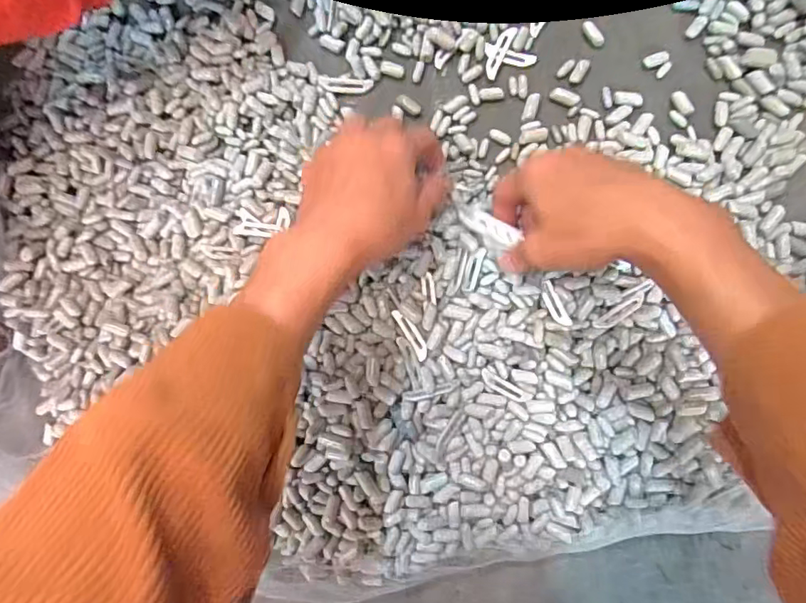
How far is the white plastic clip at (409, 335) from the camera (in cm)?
38.4
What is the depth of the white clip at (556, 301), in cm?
38.0
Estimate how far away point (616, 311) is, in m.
0.378
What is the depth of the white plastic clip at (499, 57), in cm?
40.4
